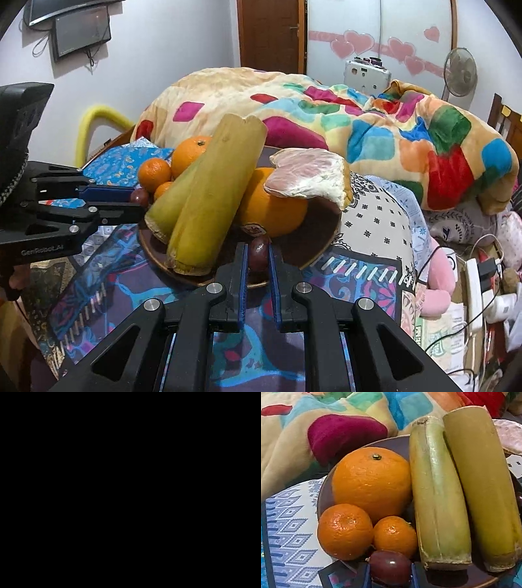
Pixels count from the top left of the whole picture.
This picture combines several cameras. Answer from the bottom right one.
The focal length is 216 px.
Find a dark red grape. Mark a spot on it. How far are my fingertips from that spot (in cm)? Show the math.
Where the fingertips would meet: pixel (392, 571), depth: about 13.1 cm
Dark red grape: pixel (389, 567), depth: about 11.7 cm
Forward = object depth - fingertip depth = 11.7 - 13.1 = -1.4 cm
Right of the fingertips: about -0.1 cm
Down from the fingertips: about -0.6 cm
Straight-line distance = sqrt(forward^2 + right^2 + down^2) = sqrt((-1.4)^2 + (-0.1)^2 + (-0.6)^2) = 1.5 cm
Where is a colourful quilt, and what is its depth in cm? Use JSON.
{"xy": [286, 421], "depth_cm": 36.2}
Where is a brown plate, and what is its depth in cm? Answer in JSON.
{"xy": [466, 587], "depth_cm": 12.8}
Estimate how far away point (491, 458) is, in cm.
12.0
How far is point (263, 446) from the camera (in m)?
0.351
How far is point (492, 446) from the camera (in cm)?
12.0
